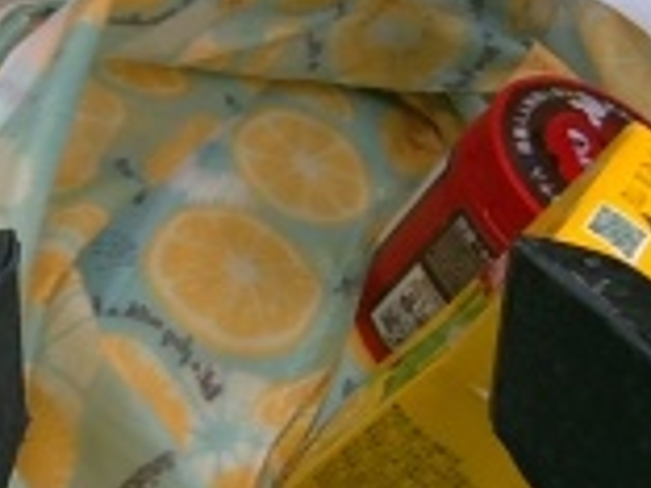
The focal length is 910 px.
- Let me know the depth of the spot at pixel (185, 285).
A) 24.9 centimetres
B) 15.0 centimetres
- A)
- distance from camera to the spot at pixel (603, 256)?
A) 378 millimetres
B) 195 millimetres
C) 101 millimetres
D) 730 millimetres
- C)
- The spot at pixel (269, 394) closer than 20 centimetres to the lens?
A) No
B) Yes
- A)
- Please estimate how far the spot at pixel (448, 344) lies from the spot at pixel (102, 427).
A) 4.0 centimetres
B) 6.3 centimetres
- B)
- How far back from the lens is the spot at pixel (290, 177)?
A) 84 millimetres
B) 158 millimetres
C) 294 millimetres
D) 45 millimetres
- C)
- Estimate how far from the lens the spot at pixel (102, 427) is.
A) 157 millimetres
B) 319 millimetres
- A)
